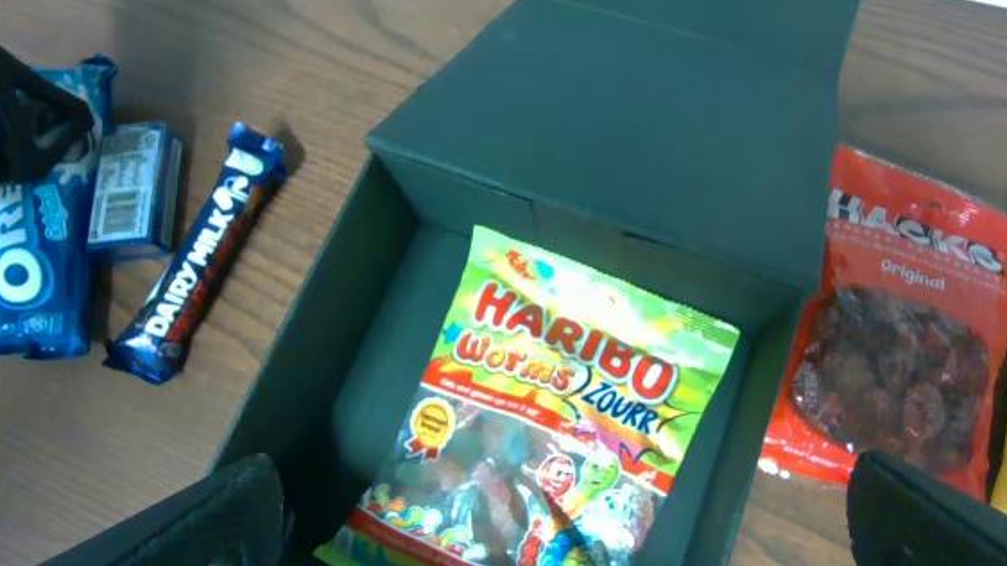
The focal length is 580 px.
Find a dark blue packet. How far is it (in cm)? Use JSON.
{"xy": [149, 351], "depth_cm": 29.9}
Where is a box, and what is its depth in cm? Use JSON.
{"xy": [619, 133], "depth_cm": 28.1}
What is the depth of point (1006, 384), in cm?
27.7
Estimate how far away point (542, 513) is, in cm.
26.4
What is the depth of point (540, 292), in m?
0.300
